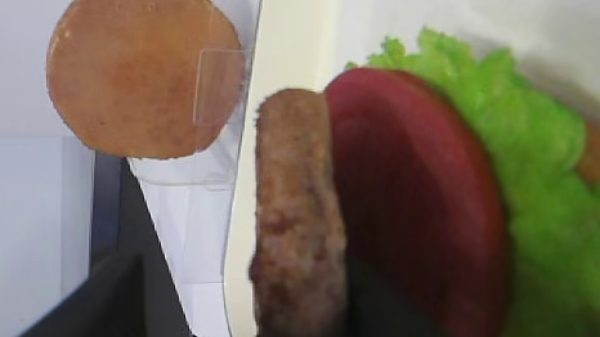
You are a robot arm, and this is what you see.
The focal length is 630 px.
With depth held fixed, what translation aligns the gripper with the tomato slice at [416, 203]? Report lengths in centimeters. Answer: Right by 3.8 centimetres, up by 0.8 centimetres.
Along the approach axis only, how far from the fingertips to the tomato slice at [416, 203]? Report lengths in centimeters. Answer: 2.1 centimetres.
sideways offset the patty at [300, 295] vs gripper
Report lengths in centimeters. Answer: Right by 0.9 centimetres.
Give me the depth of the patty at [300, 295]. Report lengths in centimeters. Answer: 10.0 centimetres.
